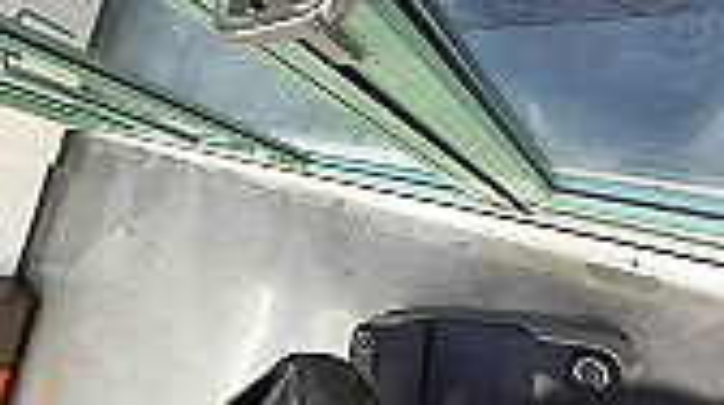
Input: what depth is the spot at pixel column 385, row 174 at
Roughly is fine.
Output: 56 in.
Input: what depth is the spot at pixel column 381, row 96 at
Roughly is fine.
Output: 20 in.
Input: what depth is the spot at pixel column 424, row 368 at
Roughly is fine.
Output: 38 in.
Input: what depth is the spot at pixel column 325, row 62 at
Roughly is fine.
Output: 17 in.
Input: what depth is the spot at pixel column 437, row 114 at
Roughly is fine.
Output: 21 in.
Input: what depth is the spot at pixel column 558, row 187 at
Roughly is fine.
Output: 34 in.
